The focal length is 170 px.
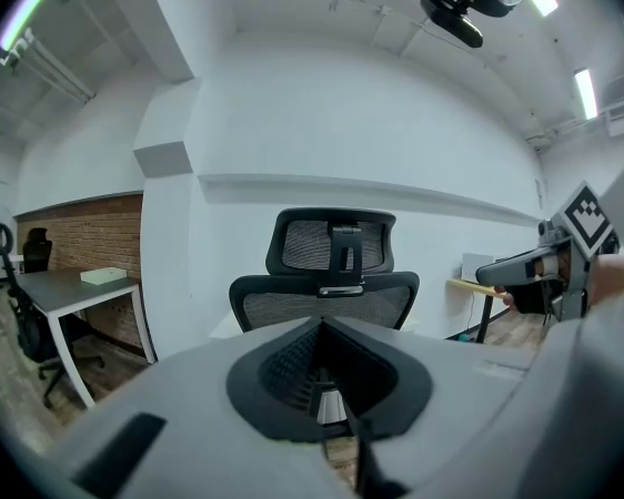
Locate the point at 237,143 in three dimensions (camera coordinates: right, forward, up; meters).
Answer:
(-0.466, 0.867, 0.644)

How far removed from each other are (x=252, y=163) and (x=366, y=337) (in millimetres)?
1058

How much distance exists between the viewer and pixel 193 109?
66.4 cm

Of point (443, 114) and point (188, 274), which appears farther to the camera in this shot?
point (443, 114)

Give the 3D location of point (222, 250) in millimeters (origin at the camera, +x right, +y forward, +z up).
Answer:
(-594, 1043, -9)

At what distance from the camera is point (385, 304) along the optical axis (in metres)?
0.43

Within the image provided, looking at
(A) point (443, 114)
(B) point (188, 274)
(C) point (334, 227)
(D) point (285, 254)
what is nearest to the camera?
(C) point (334, 227)

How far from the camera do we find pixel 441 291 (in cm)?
131.1

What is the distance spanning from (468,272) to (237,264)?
184.7 cm

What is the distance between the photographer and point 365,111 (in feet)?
3.12

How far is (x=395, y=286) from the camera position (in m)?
0.40

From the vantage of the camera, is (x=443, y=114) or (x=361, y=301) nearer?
(x=361, y=301)

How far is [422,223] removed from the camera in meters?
1.22

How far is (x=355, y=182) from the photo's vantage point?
1.03 m

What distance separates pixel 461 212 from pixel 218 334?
205.5 centimetres

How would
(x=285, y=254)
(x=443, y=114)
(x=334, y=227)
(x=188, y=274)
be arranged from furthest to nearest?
(x=443, y=114), (x=188, y=274), (x=285, y=254), (x=334, y=227)

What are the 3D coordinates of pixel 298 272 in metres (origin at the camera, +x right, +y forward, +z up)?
(-0.031, 0.372, -0.051)

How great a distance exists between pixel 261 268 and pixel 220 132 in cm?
93.1

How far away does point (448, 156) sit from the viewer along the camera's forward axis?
3.514ft

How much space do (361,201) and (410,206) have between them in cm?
43.4

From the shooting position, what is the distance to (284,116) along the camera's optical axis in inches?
34.96

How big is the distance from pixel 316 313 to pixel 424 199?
135.3 cm

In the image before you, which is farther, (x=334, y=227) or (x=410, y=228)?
(x=410, y=228)
